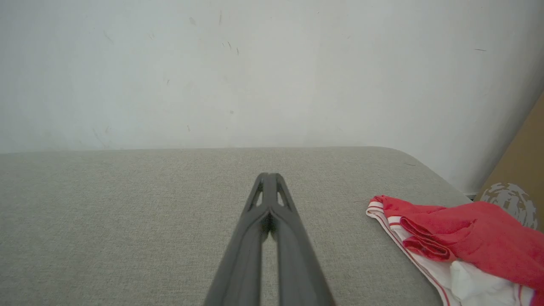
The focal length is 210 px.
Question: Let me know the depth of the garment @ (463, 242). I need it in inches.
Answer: It's roughly 7.9 inches from the lens.

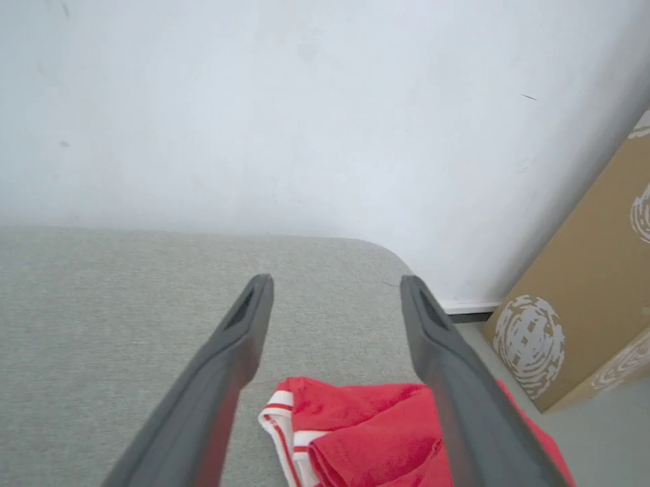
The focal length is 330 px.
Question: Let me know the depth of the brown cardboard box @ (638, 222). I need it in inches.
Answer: It's roughly 22.3 inches from the lens.

